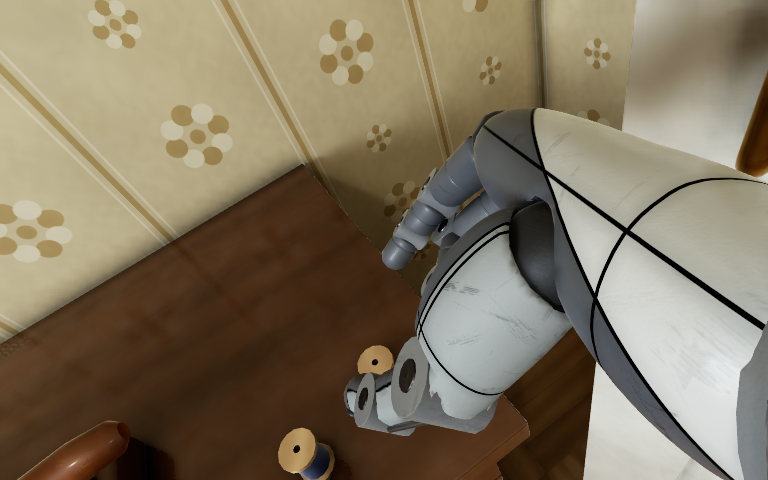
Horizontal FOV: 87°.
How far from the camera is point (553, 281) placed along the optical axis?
8.0cm

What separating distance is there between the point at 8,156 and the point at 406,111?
1.887 feet

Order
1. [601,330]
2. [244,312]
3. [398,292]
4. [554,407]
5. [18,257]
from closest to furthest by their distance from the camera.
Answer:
[601,330]
[398,292]
[244,312]
[18,257]
[554,407]

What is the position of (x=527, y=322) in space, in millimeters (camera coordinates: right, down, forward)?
(30, 17, 84)

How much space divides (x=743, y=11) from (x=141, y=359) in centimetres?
60.8

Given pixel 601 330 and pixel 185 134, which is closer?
pixel 601 330

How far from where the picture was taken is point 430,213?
0.184 m

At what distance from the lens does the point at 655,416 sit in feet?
0.201

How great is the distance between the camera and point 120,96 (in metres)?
0.527

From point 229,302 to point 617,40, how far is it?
719mm

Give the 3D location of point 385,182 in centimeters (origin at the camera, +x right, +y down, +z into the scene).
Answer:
(0.3, -11.4, 80.8)

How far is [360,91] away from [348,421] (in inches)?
20.45

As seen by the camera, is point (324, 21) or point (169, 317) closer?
point (169, 317)

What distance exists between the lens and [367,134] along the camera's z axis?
732 mm

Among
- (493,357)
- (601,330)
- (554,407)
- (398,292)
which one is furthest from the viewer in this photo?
(554,407)

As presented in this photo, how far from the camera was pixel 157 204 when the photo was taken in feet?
2.034

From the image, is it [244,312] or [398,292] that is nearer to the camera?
[398,292]

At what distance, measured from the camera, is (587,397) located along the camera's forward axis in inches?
39.49

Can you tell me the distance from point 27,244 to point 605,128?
0.721m

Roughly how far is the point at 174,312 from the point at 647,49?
0.560 metres

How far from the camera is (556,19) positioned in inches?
29.31

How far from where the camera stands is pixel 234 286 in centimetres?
53.4

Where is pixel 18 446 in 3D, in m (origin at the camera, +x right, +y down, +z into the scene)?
(-0.415, 0.234, 0.463)
